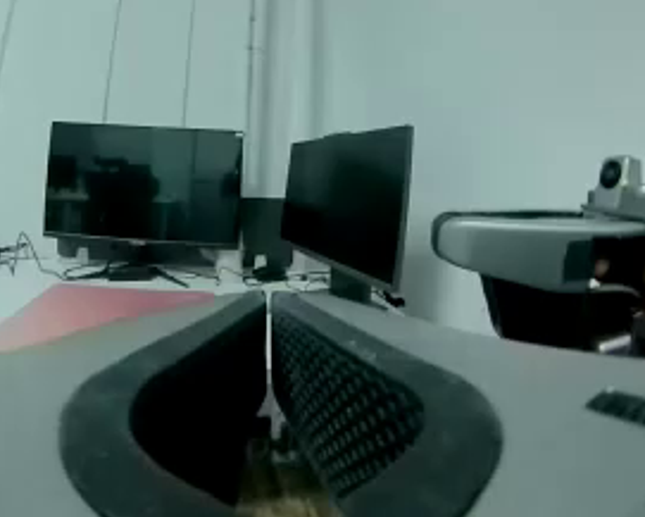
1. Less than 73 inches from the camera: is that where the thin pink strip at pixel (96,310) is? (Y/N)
Y
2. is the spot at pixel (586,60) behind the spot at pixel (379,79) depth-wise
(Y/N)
N
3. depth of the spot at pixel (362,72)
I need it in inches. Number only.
49.1
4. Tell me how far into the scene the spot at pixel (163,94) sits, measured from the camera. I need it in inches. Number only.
44.2
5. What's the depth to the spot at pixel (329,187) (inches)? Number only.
35.6
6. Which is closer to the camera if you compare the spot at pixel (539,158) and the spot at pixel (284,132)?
spot at pixel (539,158)
